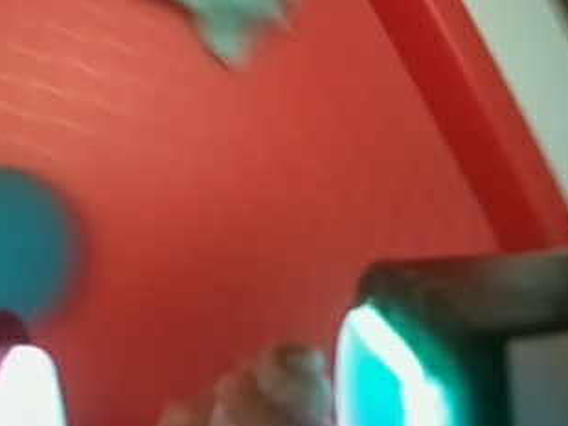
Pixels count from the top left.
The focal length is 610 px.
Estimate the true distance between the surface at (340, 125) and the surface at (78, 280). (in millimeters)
Around 87 millimetres.
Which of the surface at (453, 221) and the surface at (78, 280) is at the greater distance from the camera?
My answer is the surface at (453, 221).
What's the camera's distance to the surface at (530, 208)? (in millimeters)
It's 185 millimetres away.
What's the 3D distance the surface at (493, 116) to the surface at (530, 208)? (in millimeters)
Somewhere around 30 millimetres.
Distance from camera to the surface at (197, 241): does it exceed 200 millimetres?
no
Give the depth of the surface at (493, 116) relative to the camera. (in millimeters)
I'd say 177 millimetres.
